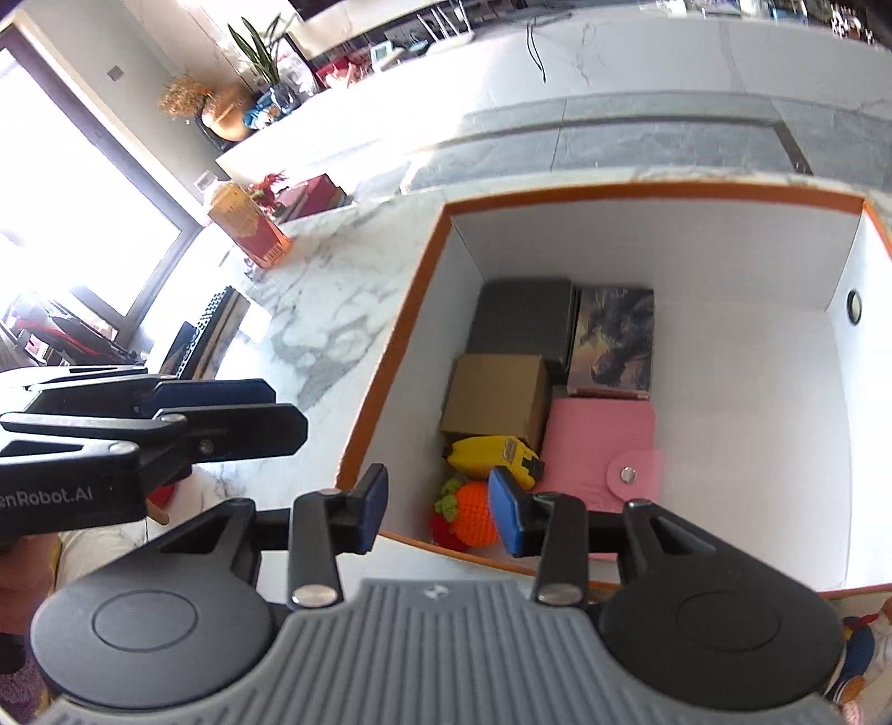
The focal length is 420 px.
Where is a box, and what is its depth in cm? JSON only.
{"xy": [497, 394], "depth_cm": 26.2}
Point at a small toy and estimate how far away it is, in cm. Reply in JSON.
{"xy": [475, 457], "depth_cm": 24.1}
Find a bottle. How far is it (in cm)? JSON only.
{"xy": [230, 207], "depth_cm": 50.4}
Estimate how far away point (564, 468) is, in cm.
24.5
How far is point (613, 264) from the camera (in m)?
0.270
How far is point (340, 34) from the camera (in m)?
1.427
